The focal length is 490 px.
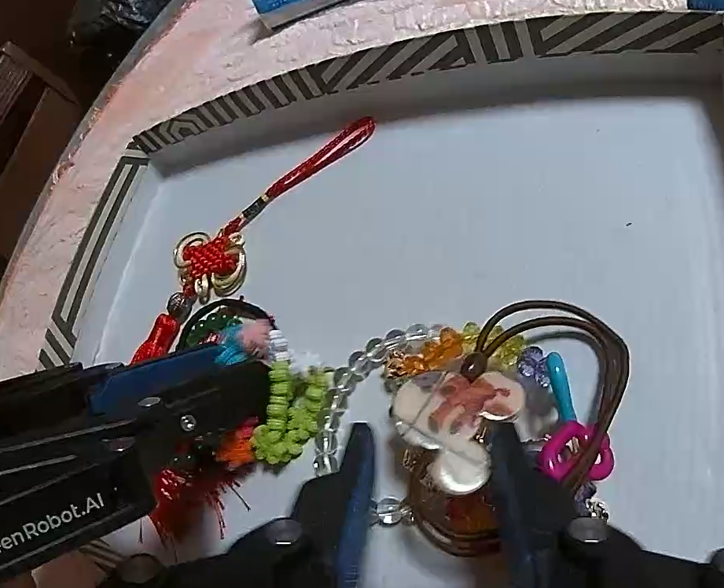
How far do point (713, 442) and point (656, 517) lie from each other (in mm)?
26

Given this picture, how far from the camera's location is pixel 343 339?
0.578 ft

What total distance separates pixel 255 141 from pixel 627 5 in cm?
21.3

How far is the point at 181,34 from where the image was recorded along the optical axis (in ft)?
1.495

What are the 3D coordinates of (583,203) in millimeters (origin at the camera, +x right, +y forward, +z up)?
(76, 153, 32)

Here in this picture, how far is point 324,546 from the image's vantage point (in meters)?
0.074

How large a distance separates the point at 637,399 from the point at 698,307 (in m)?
0.035

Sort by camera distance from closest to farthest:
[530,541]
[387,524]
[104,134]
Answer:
1. [530,541]
2. [387,524]
3. [104,134]

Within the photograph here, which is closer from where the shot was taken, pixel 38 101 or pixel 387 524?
pixel 387 524

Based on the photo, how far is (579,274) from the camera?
144 millimetres

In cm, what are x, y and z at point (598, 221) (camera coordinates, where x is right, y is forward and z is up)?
(7.9, 14.8, 2.5)

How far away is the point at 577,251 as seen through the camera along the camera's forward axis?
14.8cm

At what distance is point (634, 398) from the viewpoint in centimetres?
12.0

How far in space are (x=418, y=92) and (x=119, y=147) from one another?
0.993 feet

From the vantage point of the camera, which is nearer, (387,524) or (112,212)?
(387,524)

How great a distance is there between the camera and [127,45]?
68.3 cm

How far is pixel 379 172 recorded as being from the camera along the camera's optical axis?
0.671 feet

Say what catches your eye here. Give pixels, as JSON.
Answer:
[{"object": "brown cord", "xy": [578, 325]}, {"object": "clear bead strand", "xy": [373, 352]}]
